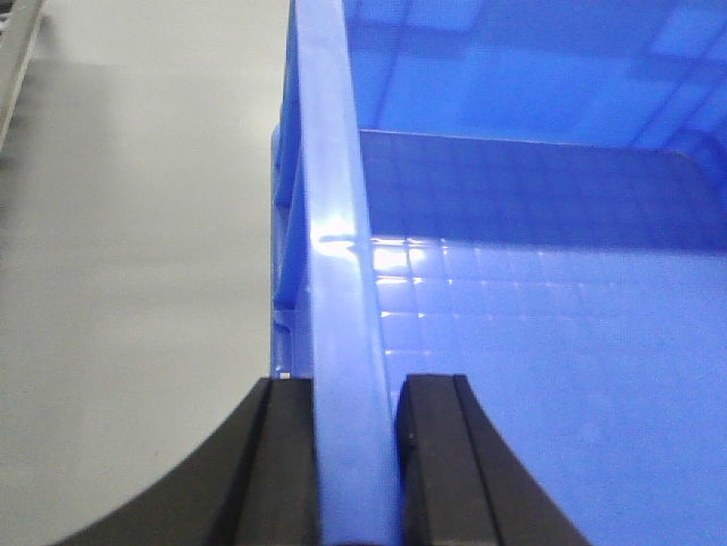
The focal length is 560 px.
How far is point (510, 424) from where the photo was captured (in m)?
0.281

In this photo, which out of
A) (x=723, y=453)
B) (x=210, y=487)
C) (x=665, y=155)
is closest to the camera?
(x=210, y=487)

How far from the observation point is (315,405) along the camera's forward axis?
0.333ft

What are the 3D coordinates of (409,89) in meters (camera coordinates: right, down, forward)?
(0.038, -0.101, 0.360)

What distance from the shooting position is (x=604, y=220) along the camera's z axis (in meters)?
0.361

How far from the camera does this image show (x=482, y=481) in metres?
0.081

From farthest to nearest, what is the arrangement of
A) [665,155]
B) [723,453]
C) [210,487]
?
[665,155]
[723,453]
[210,487]

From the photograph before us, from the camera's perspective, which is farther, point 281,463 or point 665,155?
point 665,155

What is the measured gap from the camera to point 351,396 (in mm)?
104

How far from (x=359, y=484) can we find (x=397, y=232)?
0.793ft

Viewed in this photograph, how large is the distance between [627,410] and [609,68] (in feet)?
0.667

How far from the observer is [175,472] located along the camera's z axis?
7.9cm

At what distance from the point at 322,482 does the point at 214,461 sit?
1.8 cm

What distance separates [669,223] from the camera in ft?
1.209

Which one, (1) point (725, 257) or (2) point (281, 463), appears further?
(1) point (725, 257)

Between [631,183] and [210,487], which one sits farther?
[631,183]

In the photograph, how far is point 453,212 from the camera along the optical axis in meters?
0.343

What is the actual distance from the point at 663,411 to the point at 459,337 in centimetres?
11.4

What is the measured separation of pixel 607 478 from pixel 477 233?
0.475 feet

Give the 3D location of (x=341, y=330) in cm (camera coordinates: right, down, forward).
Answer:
(-0.2, 1.5, 10.3)

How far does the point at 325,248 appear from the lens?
0.111 meters

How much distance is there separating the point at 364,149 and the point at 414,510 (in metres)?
0.300

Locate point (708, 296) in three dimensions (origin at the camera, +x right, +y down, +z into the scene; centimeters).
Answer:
(21.8, 3.0, 34.4)
